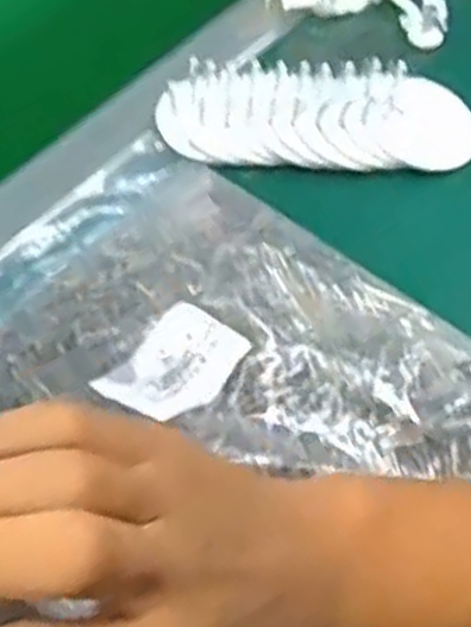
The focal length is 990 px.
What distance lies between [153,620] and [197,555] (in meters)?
0.025

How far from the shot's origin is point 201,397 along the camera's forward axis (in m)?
0.404

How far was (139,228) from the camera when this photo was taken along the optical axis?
48.9cm

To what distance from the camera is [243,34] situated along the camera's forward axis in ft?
1.947

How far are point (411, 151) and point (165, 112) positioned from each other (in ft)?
0.444

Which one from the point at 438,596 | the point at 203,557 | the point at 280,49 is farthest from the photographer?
the point at 280,49

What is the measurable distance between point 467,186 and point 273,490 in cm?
26.3

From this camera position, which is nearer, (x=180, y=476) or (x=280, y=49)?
(x=180, y=476)

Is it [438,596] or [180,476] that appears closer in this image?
[180,476]

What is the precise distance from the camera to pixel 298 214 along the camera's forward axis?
506mm

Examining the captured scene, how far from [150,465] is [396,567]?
9.4 cm

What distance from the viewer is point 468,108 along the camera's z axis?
0.533 meters

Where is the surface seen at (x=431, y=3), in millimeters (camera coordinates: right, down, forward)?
(118, -187, 582)

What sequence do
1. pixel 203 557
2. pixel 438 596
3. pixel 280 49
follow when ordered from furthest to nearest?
pixel 280 49
pixel 438 596
pixel 203 557

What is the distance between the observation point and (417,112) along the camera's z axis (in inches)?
20.38

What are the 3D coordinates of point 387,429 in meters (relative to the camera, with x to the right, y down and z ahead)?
(0.062, 0.047, 0.402)

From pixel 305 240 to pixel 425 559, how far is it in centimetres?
20.2

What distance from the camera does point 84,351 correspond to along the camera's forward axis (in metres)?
0.429

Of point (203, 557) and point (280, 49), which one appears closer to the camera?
point (203, 557)

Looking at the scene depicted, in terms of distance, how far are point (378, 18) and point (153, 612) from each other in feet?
1.432

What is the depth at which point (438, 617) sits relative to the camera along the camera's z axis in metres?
0.312

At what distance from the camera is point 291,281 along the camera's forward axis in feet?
1.504

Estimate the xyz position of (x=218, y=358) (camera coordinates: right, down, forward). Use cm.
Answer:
(-0.7, 1.8, 41.1)
